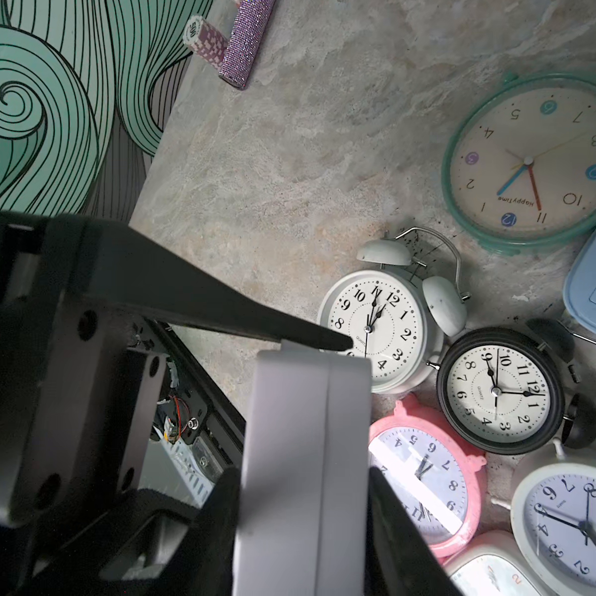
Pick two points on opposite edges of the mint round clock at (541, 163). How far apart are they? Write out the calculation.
True size: about 12.7 cm
Edge pixels: (537, 75), (545, 247)
Apparent size = sqrt((545 - 537)^2 + (247 - 75)^2) = 172 px
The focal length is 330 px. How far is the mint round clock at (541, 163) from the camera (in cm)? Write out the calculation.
Depth = focal length * true size / apparent size = 330 * 12.7 / 172 = 24.4 cm
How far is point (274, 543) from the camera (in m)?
0.07
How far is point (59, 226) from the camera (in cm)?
8.3
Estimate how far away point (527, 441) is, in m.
0.24
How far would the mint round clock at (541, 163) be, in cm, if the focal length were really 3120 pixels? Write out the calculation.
Depth = focal length * true size / apparent size = 3120 * 12.7 / 172 = 230.4 cm
